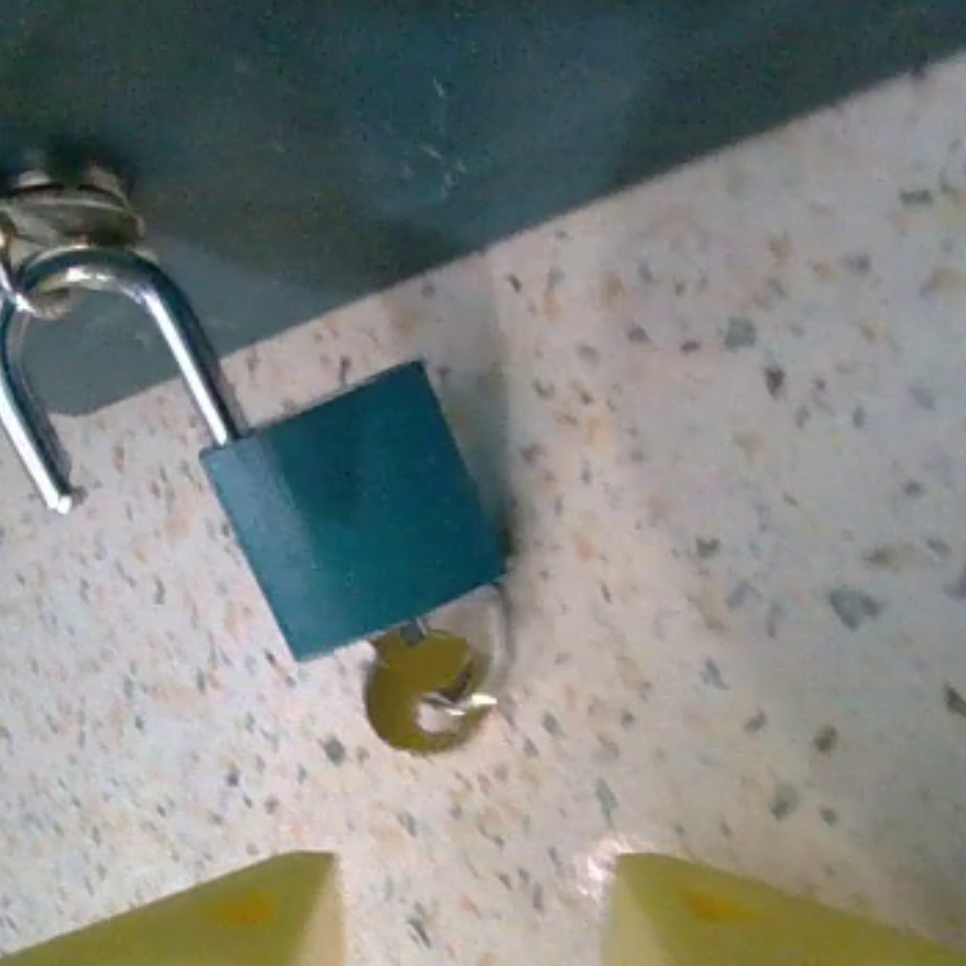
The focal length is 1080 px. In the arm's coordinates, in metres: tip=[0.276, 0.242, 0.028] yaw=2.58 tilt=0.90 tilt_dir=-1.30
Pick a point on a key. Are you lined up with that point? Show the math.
Key: at (431, 685)
Going straight down, the gripper lands at: (611, 864)
Gap right in the image ≈ -0.021 m
Gap up in the image ≈ 0.017 m
Image right, in the arm's axes = (cos(yaw), sin(yaw)) = (cos(2.58), sin(2.58)) = (-0.846, 0.533)
Image up, in the arm's axes = (-sin(yaw), cos(yaw)) = (-0.533, -0.846)
Move = gap right × image right + gap up × image up = -0.021 × (-0.846, 0.533) + 0.017 × (-0.533, -0.846) = (0.009, -0.026) m
New position = tip + move = (0.276, 0.242) + (0.009, -0.026) = (0.285, 0.216) m
Distance to move = √(0.009² + (-0.026)²) = 0.028 m
Lined up (within 0.02 m)? 0.028 ≥ 0.02, so no
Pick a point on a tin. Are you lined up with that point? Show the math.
Tin: at (404, 26)
Going straight down, the gripper lands at: (611, 864)
Gap right in the image ≈ 0.012 m (measured parallel to the ground, though from here the point appears left of the landing spot)
Gap up in the image ≈ 0.068 m
Image right, in the arm's axes = (cos(yaw), sin(yaw)) = (cos(2.58), sin(2.58)) = (-0.846, 0.533)
Image up, in the arm's axes = (-sin(yaw), cos(yaw)) = (-0.533, -0.846)
Move = gap right × image right + gap up × image up = 0.012 × (-0.846, 0.533) + 0.068 × (-0.533, -0.846) = (-0.046, -0.051) m
New position = tip + move = (0.276, 0.242) + (-0.046, -0.051) = (0.230, 0.191) m
Distance to move = √((-0.046)² + (-0.051)²) = 0.069 m
Lined up (within 0.02 m)? 0.069 ≥ 0.02, so no
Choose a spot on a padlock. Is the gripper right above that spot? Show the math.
Padlock: at (351, 545)
Going straight down, the gripper lands at: (611, 864)
Gap right in the image ≈ -0.018 m
Gap up in the image ≈ 0.032 m
Image right, in the arm's axes = (cos(yaw), sin(yaw)) = (cos(2.58), sin(2.58)) = (-0.846, 0.533)
Image up, in the arm's axes = (-sin(yaw), cos(yaw)) = (-0.533, -0.846)
Move = gap right × image right + gap up × image up = -0.018 × (-0.846, 0.533) + 0.032 × (-0.533, -0.846) = (-0.002, -0.037) m
New position = tip + move = (0.276, 0.242) + (-0.002, -0.037) = (0.274, 0.205) m
Distance to move = √((-0.002)² + (-0.037)²) = 0.037 m
Lined up (within 0.02 m)? 0.037 ≥ 0.02, so no
